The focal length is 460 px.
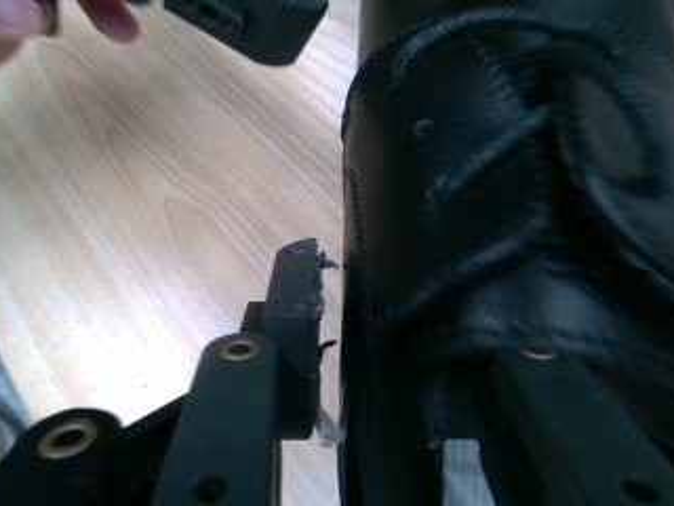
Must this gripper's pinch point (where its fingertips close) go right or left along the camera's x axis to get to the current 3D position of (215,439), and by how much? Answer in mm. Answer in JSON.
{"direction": "left", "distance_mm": 20}

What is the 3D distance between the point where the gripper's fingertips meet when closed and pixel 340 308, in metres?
0.07

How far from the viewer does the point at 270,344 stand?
2.81 inches

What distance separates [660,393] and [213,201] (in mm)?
178

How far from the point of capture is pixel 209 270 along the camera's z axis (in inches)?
7.93

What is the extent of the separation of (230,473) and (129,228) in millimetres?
197

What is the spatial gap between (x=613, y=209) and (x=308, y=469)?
14.5cm

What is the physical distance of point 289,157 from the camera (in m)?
0.20

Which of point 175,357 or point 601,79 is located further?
point 175,357

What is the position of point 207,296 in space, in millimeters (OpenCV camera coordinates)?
(-57, 19, 200)

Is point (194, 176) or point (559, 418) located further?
point (194, 176)

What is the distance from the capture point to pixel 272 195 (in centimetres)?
19.7

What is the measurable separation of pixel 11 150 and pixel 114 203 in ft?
0.30

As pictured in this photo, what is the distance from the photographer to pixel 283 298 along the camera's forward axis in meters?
0.08

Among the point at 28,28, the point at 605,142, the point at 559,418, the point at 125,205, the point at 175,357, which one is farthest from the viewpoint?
the point at 125,205

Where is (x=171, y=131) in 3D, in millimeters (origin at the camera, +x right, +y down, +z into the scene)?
(-81, -59, 222)

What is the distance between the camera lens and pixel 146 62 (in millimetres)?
235

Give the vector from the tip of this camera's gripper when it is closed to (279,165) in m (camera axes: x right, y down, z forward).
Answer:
(-0.031, -0.044, 0.086)

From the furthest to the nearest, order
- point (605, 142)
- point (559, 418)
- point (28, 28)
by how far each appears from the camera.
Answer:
1. point (28, 28)
2. point (605, 142)
3. point (559, 418)

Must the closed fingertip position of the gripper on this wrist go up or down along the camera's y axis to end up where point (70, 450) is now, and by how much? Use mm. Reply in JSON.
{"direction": "down", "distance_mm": 18}

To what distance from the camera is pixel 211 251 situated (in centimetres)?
20.3

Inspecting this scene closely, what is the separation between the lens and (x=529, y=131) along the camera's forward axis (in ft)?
0.26

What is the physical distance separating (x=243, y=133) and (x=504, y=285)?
164 mm

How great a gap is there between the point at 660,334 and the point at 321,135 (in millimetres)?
149

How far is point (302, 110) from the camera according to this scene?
0.20 meters

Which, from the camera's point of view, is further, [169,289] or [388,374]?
[169,289]

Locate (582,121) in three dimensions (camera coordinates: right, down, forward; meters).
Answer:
(0.041, -0.022, 0.078)
